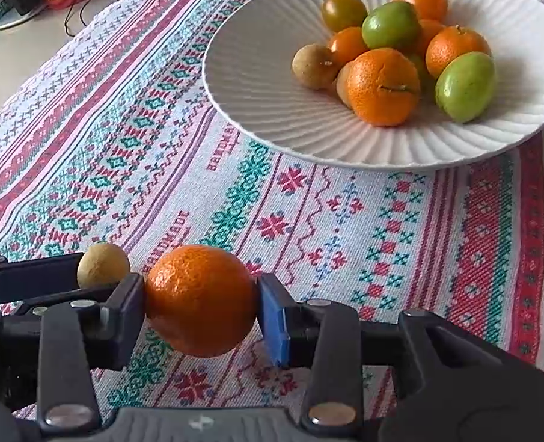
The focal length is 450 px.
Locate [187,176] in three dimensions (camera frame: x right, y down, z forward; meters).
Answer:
(-0.047, -0.025, 0.248)

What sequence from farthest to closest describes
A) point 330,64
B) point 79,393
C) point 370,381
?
point 330,64
point 370,381
point 79,393

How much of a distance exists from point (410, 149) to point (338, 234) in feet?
0.17

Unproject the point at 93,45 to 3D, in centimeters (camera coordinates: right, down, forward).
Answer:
(-17.0, -17.0, 38.6)

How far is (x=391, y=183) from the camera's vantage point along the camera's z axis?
0.692 feet

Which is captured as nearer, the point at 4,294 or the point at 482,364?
the point at 482,364

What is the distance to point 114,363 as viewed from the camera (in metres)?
0.09

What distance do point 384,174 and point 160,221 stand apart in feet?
0.38

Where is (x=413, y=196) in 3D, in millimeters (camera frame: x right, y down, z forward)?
(67, -11, 204)

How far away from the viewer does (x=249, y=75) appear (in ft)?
0.80

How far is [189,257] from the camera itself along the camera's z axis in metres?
0.13

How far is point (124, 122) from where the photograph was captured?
28.6 cm

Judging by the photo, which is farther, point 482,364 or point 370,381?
point 370,381

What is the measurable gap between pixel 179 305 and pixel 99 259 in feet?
0.26

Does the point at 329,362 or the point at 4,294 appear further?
the point at 4,294

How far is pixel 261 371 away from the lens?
0.562ft

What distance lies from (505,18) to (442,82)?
95 millimetres

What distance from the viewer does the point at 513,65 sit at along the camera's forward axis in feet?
0.69

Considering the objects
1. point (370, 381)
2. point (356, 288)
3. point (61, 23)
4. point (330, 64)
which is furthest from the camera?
point (61, 23)

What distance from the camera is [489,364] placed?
74 millimetres

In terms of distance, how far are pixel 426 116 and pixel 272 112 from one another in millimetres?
79

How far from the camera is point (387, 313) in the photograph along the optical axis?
0.566 ft

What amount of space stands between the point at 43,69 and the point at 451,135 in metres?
0.38
